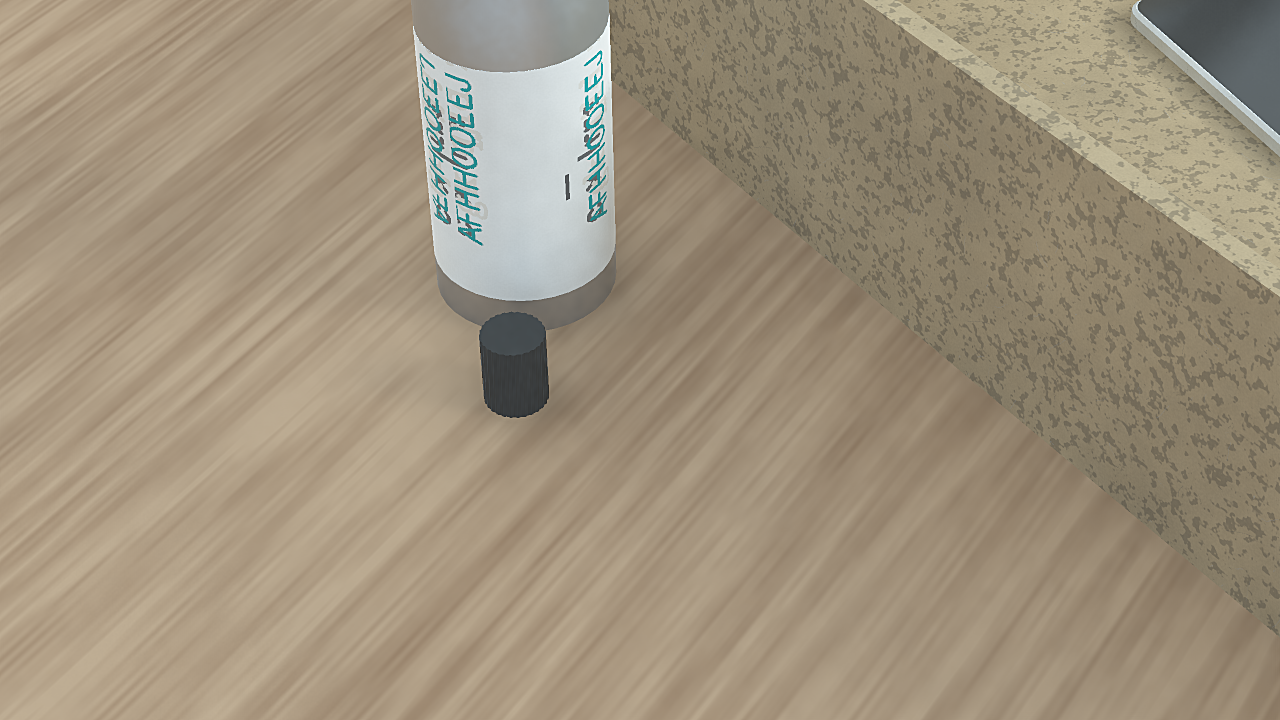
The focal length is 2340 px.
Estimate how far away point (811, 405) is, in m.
0.810
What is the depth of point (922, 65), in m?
0.767
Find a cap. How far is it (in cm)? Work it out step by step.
Location: (514, 364)
Edges: (510, 312), (518, 417)
Size in pixels = √((518 − 510)² + (417 − 312)²) = 105 px
True size ≈ 3.6 cm
Distance = focal length × true size / size in pixels = 2340 × 3.6 / 105 = 80.2 cm
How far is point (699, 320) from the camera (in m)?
0.844
